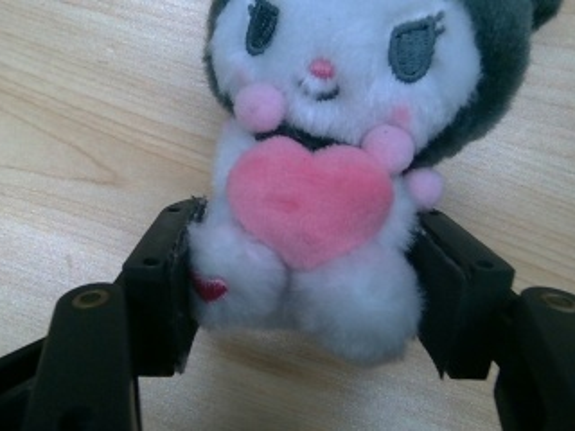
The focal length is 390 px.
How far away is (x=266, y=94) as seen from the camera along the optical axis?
0.235ft

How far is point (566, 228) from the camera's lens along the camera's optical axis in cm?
12.7

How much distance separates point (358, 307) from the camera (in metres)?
0.070

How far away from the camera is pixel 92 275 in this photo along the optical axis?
0.117m

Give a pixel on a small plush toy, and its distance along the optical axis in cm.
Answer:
(317, 180), 6.9 cm

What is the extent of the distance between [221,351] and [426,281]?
69 mm

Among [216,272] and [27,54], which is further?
[27,54]

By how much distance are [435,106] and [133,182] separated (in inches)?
3.45

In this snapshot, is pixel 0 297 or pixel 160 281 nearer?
pixel 160 281

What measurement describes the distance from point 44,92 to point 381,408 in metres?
0.145

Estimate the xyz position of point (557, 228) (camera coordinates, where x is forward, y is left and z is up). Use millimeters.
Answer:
(127, -85, -4)

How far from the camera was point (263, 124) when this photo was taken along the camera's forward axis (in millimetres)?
73

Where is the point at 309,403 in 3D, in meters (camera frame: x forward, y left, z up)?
(0.122, -0.007, -0.059)

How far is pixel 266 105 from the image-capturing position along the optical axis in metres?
0.072

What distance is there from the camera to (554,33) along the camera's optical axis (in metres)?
0.127

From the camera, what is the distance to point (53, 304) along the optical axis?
0.116 meters

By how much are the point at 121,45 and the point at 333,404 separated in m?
0.130
